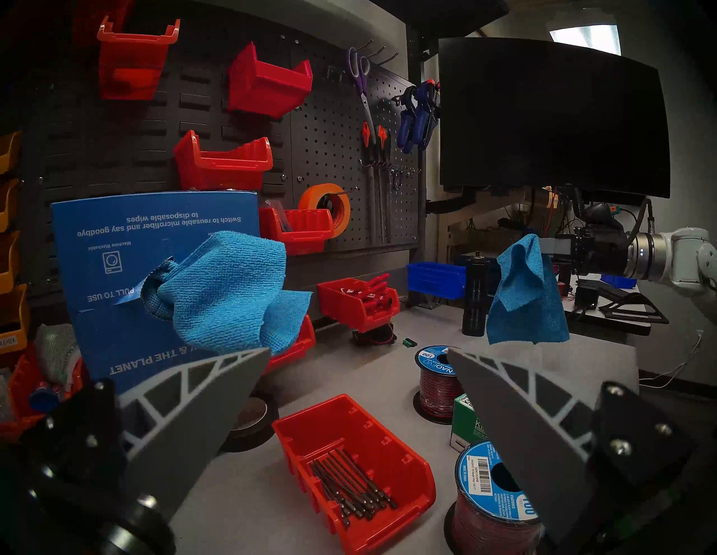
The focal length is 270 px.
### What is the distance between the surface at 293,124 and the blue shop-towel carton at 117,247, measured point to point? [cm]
Around 46.4 cm

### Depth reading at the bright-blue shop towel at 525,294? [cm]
Around 38.9 cm

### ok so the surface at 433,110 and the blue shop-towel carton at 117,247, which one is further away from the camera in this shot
The surface at 433,110

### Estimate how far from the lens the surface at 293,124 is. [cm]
Around 54.6 cm

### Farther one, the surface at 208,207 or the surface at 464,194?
The surface at 464,194

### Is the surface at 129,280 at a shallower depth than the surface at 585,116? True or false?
True

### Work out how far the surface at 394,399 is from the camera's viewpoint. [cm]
Around 45.3 cm

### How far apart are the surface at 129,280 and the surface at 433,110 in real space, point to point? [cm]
Around 75.3 cm

